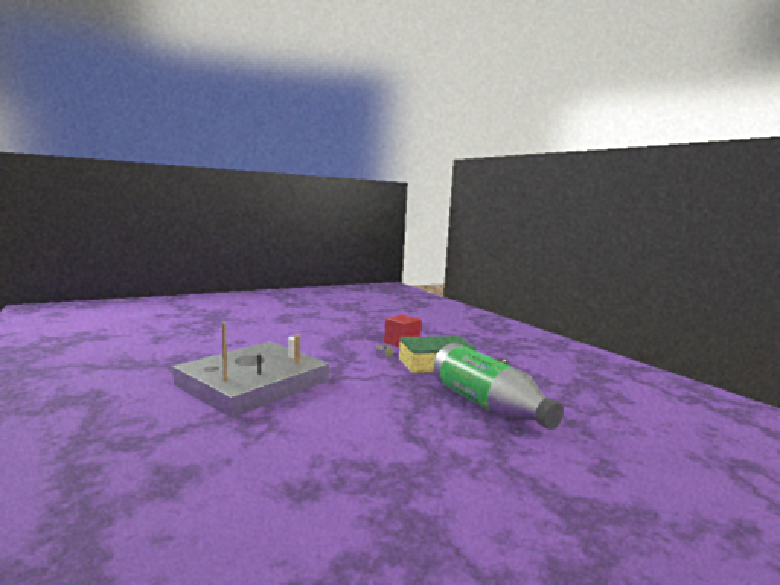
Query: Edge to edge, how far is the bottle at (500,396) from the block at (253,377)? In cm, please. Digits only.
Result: 13.8
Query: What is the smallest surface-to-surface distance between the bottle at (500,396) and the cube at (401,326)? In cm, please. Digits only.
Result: 14.6
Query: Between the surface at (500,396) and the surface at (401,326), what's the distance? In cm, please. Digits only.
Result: 27.5
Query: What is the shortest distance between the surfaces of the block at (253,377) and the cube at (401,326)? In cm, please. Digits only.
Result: 17.8
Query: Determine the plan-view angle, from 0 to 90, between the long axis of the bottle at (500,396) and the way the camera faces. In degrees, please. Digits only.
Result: 33
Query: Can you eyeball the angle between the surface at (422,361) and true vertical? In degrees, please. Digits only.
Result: 1
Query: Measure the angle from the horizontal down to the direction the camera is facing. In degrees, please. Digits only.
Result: 12
